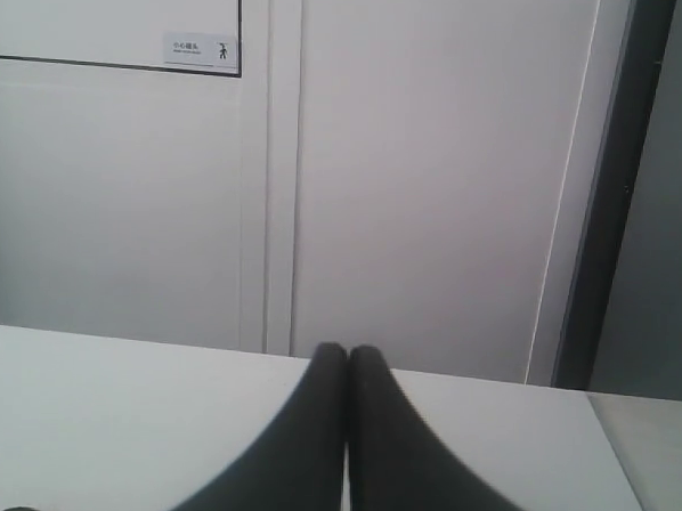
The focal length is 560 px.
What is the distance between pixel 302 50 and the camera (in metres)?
0.986

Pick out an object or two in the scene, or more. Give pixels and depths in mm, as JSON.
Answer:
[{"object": "cabinet doors", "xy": [420, 179], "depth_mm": 1007}]

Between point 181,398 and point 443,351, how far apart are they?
538mm

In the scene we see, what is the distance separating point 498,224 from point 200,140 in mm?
574

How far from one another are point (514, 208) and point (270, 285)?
485mm

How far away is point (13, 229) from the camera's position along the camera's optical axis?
1.178m

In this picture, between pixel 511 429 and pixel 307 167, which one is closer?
pixel 511 429

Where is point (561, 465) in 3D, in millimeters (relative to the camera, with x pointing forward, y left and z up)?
(622, -240, -228)

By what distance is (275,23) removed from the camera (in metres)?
0.979

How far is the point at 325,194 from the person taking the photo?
1044mm

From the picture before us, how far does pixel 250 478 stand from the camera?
71 millimetres

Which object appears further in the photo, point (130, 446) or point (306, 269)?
point (306, 269)

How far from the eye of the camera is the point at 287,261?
3.586 ft

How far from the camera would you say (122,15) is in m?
1.029

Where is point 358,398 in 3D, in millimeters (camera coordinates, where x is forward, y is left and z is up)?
(89, -3, -22)

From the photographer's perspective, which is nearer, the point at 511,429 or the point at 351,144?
the point at 511,429

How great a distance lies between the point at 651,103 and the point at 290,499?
995 millimetres

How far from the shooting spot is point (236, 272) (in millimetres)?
1118
